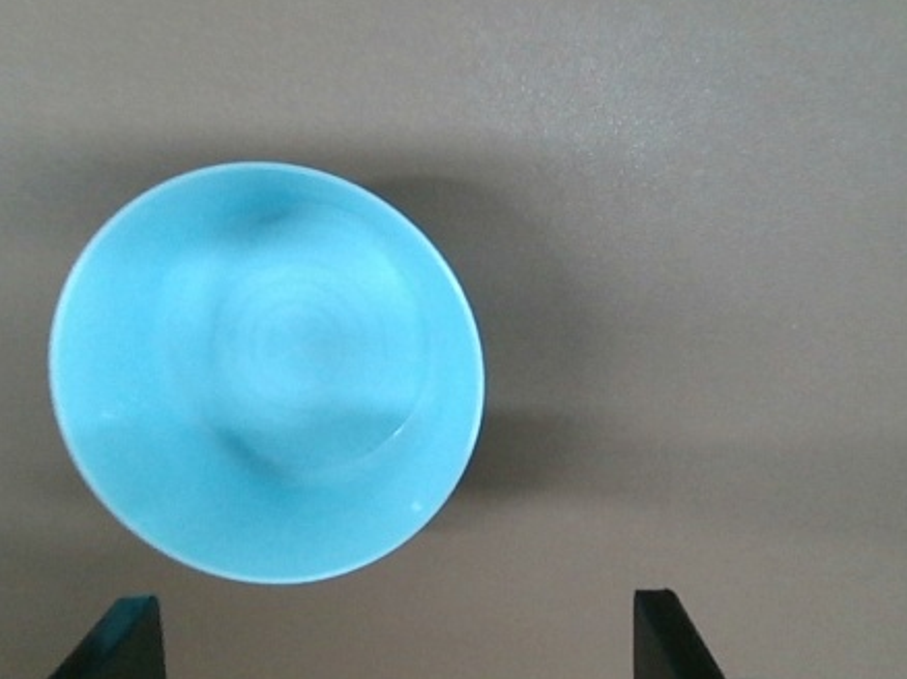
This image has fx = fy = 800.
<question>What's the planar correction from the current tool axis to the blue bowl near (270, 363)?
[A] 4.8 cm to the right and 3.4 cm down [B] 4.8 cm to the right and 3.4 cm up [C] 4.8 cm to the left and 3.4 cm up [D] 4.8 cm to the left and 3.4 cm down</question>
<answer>C</answer>
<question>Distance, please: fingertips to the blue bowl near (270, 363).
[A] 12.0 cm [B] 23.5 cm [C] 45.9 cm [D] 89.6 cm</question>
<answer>A</answer>
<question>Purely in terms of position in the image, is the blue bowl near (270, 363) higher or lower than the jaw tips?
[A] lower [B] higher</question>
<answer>B</answer>
